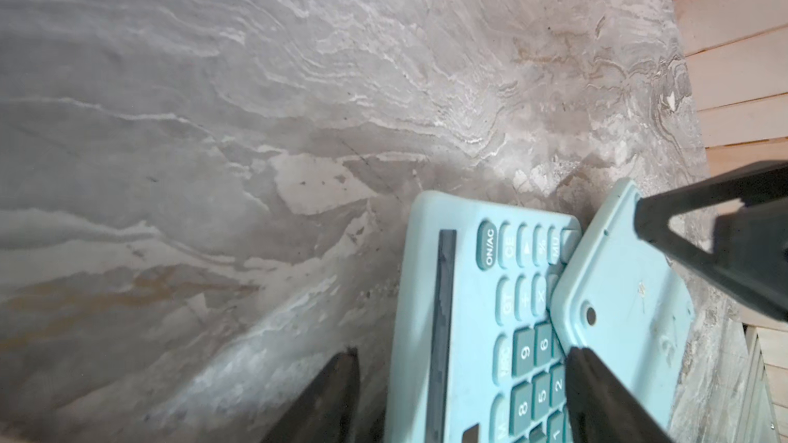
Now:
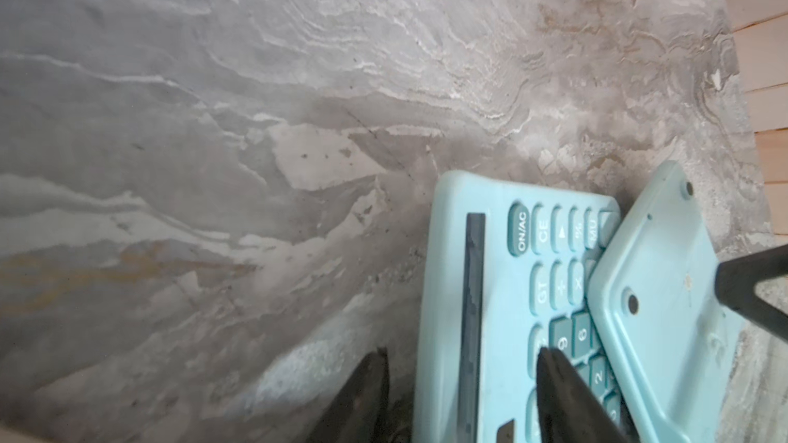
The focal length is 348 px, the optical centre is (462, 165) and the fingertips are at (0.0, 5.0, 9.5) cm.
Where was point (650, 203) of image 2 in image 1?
[607, 219]
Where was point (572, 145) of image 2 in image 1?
[543, 165]
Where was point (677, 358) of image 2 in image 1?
[632, 360]
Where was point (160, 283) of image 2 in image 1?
[171, 305]
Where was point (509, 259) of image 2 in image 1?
[477, 273]
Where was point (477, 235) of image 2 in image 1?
[448, 250]
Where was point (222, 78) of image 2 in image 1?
[229, 114]
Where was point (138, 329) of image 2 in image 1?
[151, 348]
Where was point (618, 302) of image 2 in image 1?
[578, 314]
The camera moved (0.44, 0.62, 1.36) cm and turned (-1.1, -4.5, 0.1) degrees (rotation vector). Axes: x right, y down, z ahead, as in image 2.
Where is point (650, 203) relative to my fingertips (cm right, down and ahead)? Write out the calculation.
Same point in image 1: (607, 219)
Lens distortion: small, but non-square pixels can throw off triangulation
Depth ~ 17.0 cm
Right of the camera = (x - centre x) * depth / focal length = (650 - 462) * 17.0 / 348 = 9.2 cm
Down from the camera = (y - centre y) * depth / focal length = (203 - 165) * 17.0 / 348 = 1.9 cm
Offset = (right, down, depth) - fingertips = (9.2, 1.9, 17.0) - (0.0, 5.0, 9.5) = (9.2, -3.1, 7.5) cm
Would closing now pinch that exact spot? no
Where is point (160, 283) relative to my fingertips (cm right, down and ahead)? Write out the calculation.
Same point in image 1: (171, 305)
Lens distortion: small
Corrected for the turn = (171, 305) rotated by (1.1, 4.5, -0.1) degrees = (217, 290)
Shift in x = 217 - 160 = 57 px
Pixels from centre = 217 - 462 = -245 px
Depth = (focal length * move right - pixels from centre * move ahead) / shift = (348 * 0.44 - (-245) * 1.36) / 57 = (153.12 - (-333.2)) / 57 = 486.32 / 57 = 8.5 cm
Right of the camera ~ -7.4 cm
Down from the camera ~ 2.7 cm
Offset = (right, down, depth) - fingertips = (-7.4, 2.7, 8.5) - (0.0, 5.0, 9.5) = (-7.4, -2.3, -1.0) cm
Would closing now pinch that exact spot? no
